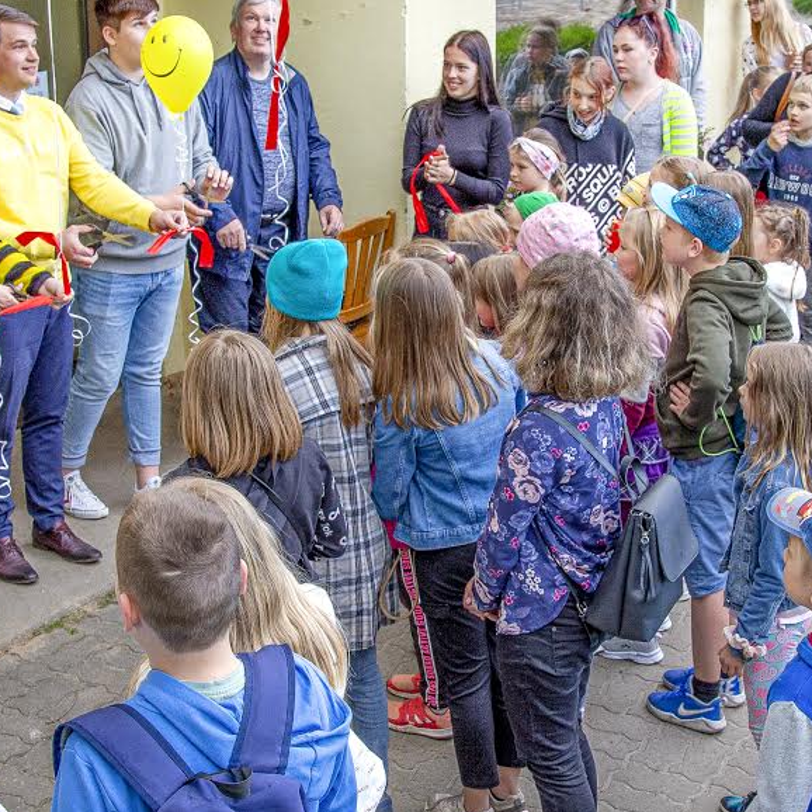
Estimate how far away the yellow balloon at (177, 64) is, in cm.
476.2
